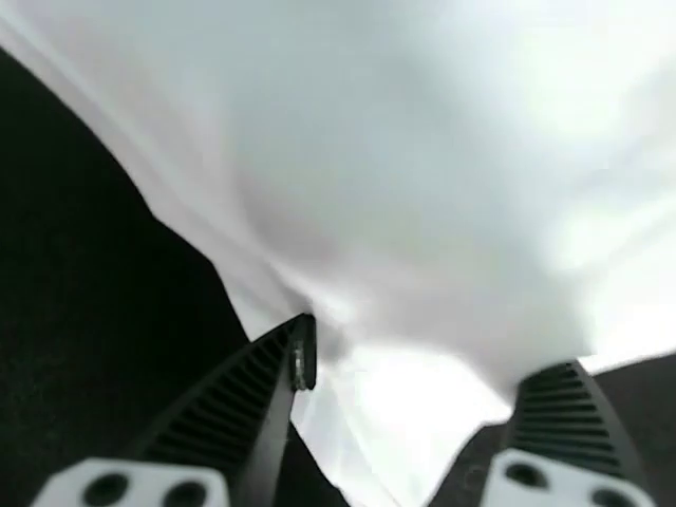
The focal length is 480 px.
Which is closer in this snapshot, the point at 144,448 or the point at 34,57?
the point at 144,448

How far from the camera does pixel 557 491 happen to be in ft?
0.257

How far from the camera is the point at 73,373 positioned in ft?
0.537

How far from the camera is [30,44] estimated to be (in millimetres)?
136

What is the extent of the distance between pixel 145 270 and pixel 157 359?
31 millimetres

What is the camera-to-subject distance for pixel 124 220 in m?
0.150

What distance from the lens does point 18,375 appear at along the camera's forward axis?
16.4cm

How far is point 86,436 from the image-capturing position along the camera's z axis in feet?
0.563

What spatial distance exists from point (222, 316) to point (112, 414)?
0.178 feet

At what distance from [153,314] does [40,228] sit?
1.69 inches

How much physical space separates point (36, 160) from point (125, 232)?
0.033 meters

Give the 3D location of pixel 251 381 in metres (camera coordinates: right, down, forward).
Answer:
(-0.019, 0.032, 0.114)

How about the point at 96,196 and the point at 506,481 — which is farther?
the point at 96,196

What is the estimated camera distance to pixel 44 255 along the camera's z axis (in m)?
0.151

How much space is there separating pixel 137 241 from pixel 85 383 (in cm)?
5.6

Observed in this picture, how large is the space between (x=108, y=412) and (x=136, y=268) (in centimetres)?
5.5

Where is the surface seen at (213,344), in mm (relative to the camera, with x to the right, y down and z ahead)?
(-40, 33, 161)

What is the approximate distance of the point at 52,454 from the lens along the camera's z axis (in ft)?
0.572

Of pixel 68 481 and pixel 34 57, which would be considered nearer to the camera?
pixel 68 481

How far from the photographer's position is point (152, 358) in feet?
0.530

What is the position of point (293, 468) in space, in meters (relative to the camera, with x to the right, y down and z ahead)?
(-0.015, 0.082, 0.179)
